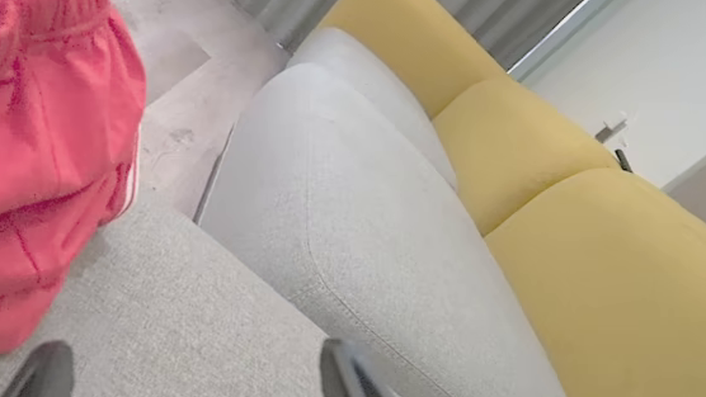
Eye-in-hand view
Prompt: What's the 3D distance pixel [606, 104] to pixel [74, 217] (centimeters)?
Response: 266.1 cm

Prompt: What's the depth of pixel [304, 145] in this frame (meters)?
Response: 0.974 m

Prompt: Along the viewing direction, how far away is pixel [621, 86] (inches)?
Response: 105.0 in

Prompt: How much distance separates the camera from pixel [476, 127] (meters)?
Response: 2.417 m

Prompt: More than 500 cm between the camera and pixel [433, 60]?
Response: No

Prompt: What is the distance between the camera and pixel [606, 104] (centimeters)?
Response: 264.1 cm

